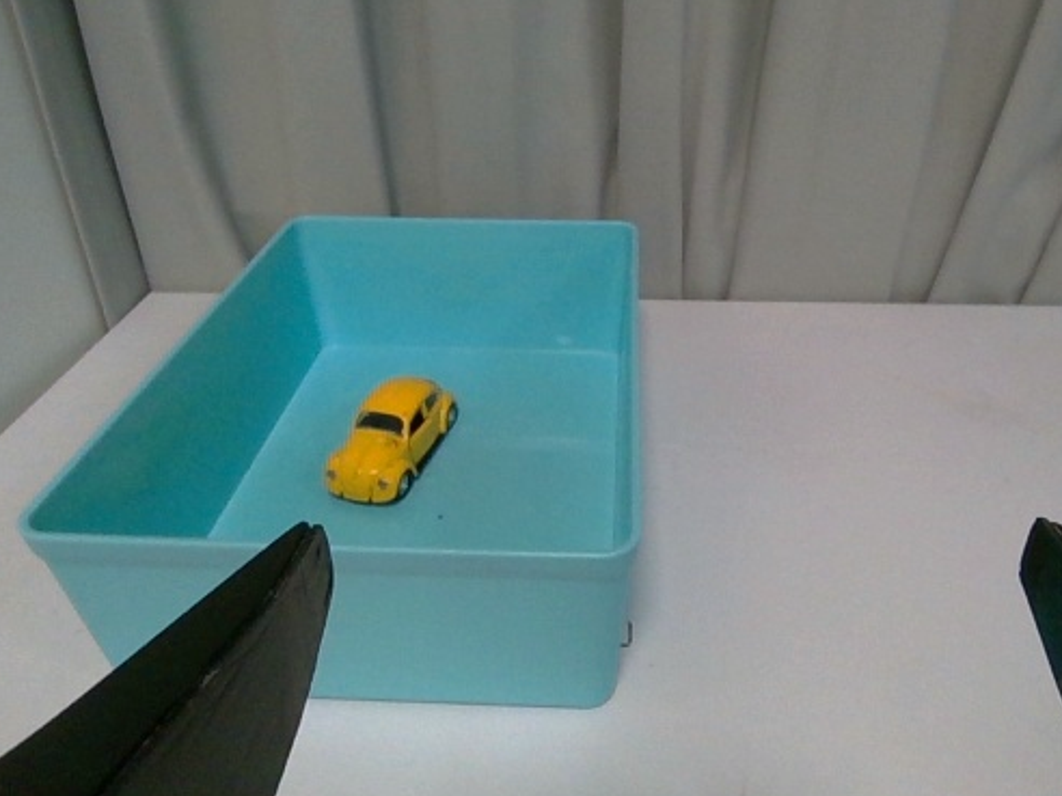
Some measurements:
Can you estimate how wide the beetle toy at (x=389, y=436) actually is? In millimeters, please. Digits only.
43
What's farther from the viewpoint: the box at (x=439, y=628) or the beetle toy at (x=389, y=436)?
beetle toy
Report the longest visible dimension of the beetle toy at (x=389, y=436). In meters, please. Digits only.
0.082
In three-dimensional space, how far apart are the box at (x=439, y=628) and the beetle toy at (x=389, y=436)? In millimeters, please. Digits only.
150
